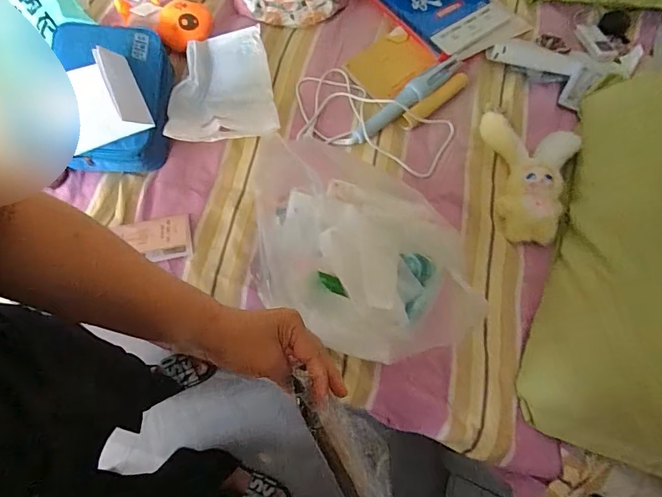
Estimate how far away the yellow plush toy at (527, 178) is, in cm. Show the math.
Opposite edges: (506, 118), (507, 240)
True span across the view ≈ 23.7 cm
Span in pixels = √((507 − 506)² + (240 − 118)²) = 122 px
Focal length ≈ 400 px
Depth = focal length × true span / span in pixels = 400 × 23.7 / 122 = 77.7 cm
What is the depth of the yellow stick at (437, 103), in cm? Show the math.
Opposite edges: (401, 126), (467, 76)
True span across the view ≈ 17.6 cm
Span in pixels = √((467 − 401)² + (126 − 76)²) = 83 px
Depth = focal length × true span / span in pixels = 400 × 17.6 / 83 = 84.8 cm
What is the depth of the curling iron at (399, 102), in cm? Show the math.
Opposite edges: (341, 144), (458, 59)
True span across the view ≈ 30.2 cm
Span in pixels = √((458 − 341)² + (144 − 59)²) = 145 px
Depth = focal length × true span / span in pixels = 400 × 30.2 / 145 = 83.3 cm
